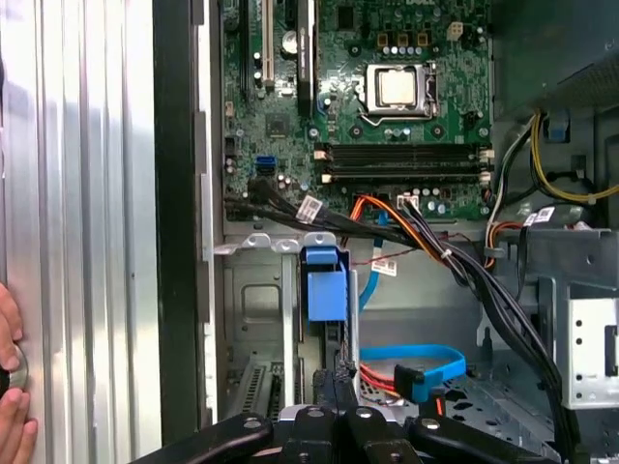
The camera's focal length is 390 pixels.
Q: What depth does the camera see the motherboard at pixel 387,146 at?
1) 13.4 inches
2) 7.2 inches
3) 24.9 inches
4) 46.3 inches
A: 1
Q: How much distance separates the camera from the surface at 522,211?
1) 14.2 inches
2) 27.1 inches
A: 1
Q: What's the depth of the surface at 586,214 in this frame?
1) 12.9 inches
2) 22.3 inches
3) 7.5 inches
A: 1
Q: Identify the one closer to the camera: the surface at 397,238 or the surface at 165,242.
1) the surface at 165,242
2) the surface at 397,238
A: 1
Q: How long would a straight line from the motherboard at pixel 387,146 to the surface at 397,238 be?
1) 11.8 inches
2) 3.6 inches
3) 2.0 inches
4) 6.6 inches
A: 2
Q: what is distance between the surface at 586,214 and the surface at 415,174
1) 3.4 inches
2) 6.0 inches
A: 2
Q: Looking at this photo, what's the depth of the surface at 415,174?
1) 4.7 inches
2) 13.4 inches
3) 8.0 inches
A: 2
